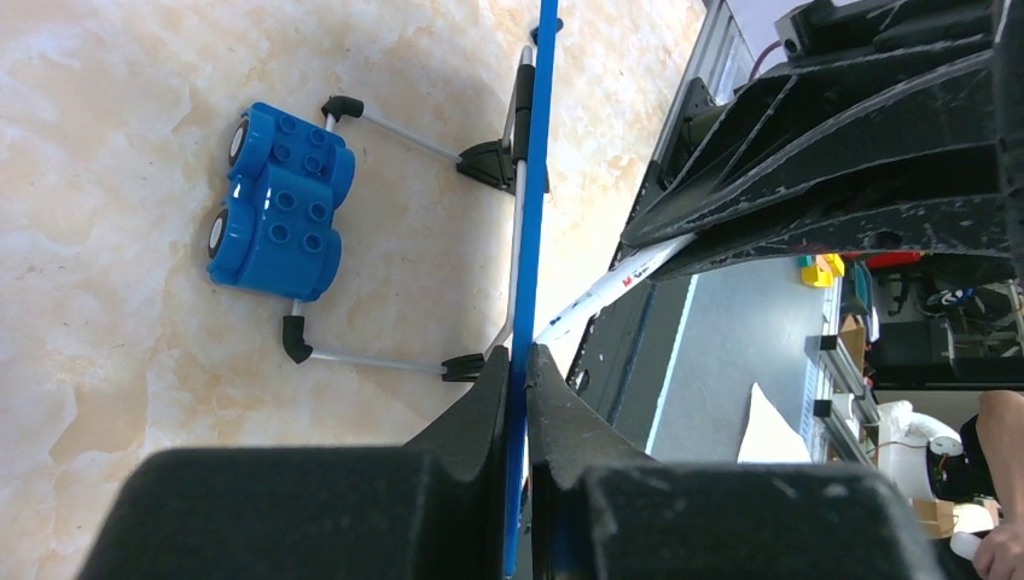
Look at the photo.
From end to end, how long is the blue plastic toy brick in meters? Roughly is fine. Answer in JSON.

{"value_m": 0.09}

